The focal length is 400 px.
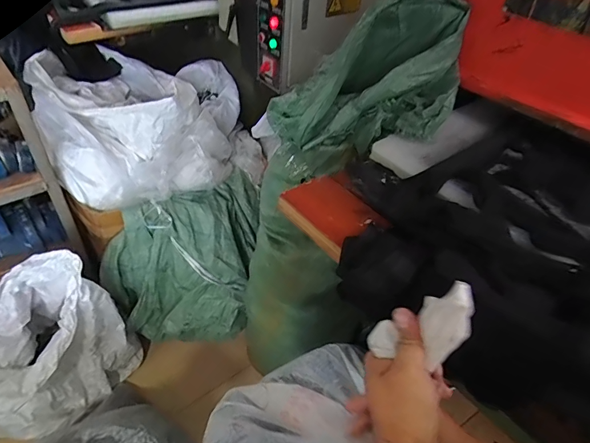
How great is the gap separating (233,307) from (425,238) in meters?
0.968

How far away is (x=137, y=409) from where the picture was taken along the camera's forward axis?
4.070 ft

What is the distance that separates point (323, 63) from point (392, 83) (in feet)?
0.587

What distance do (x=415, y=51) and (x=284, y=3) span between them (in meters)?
0.389

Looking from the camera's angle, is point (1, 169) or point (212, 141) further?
point (212, 141)

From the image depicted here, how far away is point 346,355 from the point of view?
0.553 m

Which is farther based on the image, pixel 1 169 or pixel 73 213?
pixel 73 213

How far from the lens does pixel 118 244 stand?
1275 mm

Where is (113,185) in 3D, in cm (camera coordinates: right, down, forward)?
(-57.0, -11.2, 124.6)

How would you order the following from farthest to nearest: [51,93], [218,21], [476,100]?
1. [218,21]
2. [51,93]
3. [476,100]

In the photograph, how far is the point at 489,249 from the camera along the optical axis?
1.958 feet

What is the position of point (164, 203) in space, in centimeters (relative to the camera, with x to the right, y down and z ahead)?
(-41.8, -5.7, 126.4)

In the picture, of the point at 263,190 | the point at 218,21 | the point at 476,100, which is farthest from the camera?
the point at 218,21

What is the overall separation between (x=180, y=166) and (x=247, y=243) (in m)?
0.375

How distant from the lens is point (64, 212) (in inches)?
48.93

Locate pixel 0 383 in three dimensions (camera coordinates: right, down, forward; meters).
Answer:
(-0.836, 0.459, 1.124)

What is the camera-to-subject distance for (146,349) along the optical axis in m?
1.511

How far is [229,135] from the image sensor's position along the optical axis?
60.44 inches

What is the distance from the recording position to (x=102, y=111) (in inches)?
47.60

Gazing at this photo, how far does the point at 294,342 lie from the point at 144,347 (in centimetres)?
63.4

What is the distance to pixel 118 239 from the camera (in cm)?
127.2

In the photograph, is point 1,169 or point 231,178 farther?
point 231,178

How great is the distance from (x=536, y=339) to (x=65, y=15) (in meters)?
1.523
